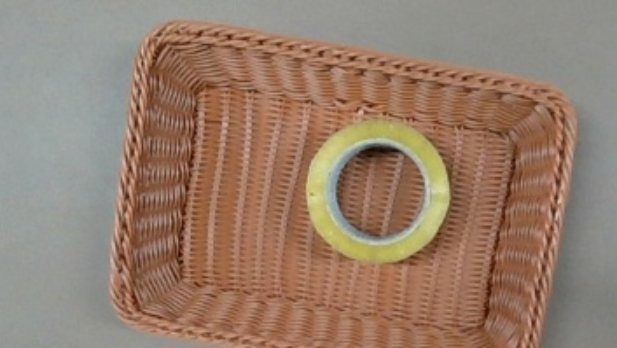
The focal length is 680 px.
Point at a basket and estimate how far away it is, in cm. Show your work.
Location: (158, 196)
Edge pixels: (121, 167), (558, 245)
Span in the image = √((558 - 121)² + (245 - 167)²) = 444 px
Physical span ≈ 34.6 cm
Depth = focal length × physical span / span in the image = 680 × 34.6 / 444 = 53.0 cm
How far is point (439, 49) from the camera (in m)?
0.572
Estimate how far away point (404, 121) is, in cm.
57.5
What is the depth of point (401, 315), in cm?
59.4
